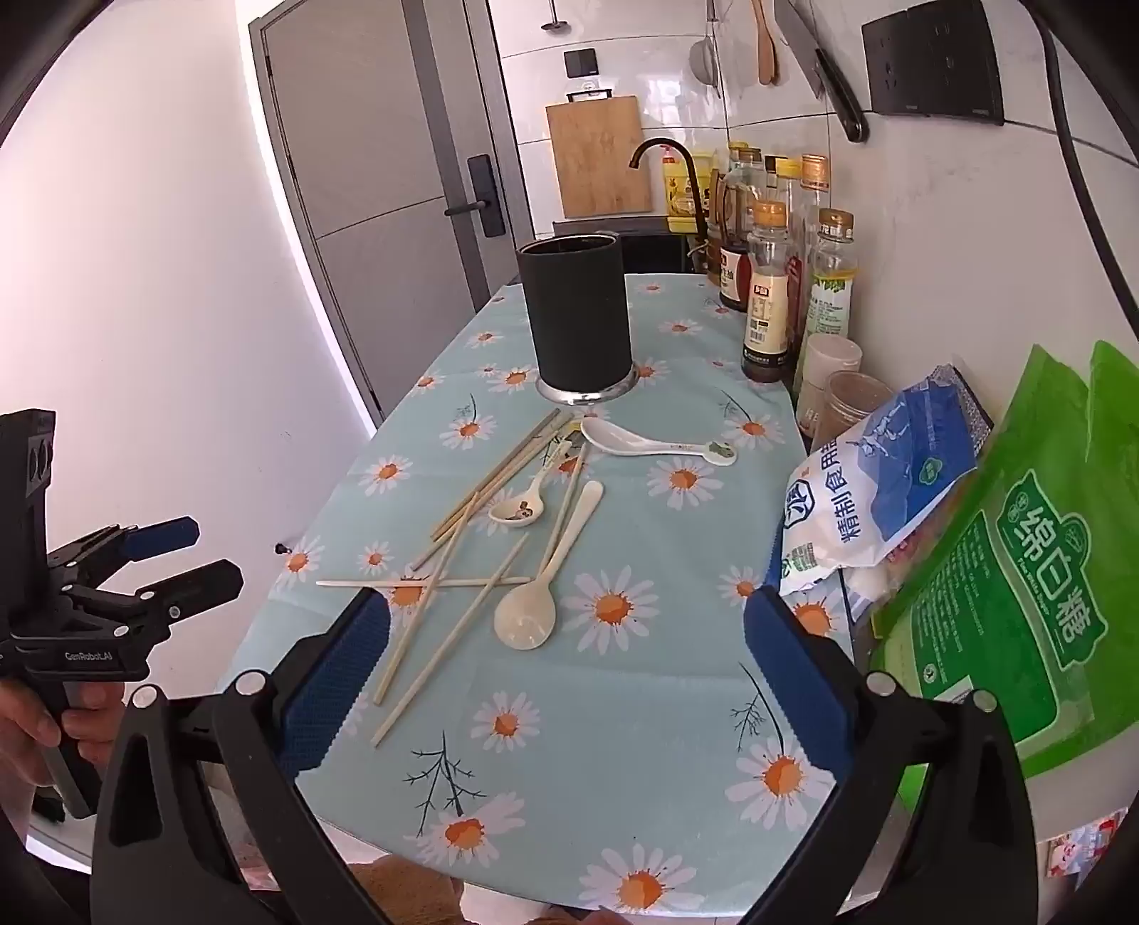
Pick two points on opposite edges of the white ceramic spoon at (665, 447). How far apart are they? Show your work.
Physical size: about 13.8 cm
Opposite edges: (582, 431), (734, 462)
Size in pixels = sqrt((734 - 582)^2 + (462 - 431)^2) = 155 px
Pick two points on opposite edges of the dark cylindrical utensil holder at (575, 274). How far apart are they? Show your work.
Physical size: about 10.2 cm
Opposite edges: (531, 326), (627, 312)
Size in pixels = sqrt((627 - 531)^2 + (326 - 312)^2) = 97 px
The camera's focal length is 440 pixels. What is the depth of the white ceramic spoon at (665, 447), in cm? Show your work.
Distance from the camera = focal length * physical size / size in pixels = 440 * 13.8 / 155 = 39.2 cm
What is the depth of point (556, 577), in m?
0.31
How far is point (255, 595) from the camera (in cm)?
128.7
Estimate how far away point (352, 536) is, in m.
0.37
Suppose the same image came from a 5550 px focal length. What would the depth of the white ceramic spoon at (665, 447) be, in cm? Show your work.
Distance from the camera = focal length * physical size / size in pixels = 5550 * 13.8 / 155 = 494.1 cm
